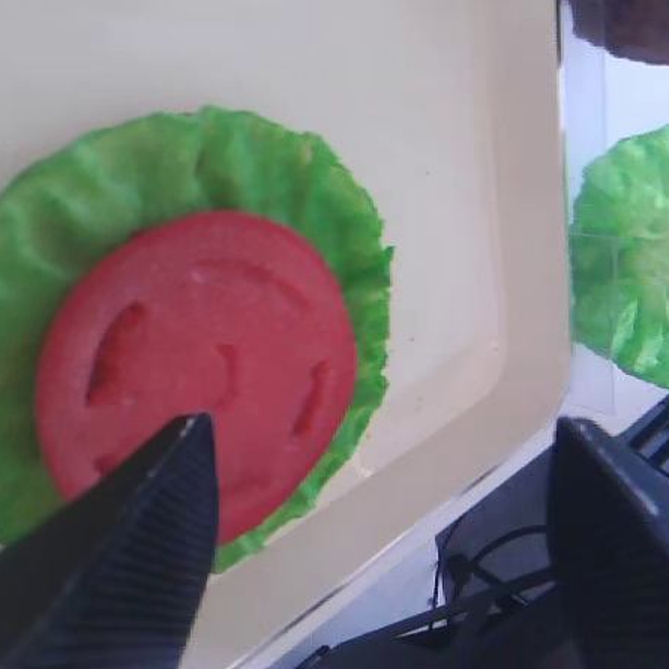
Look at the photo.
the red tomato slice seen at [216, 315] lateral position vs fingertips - left: 3.8 cm
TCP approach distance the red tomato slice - 5.1 cm
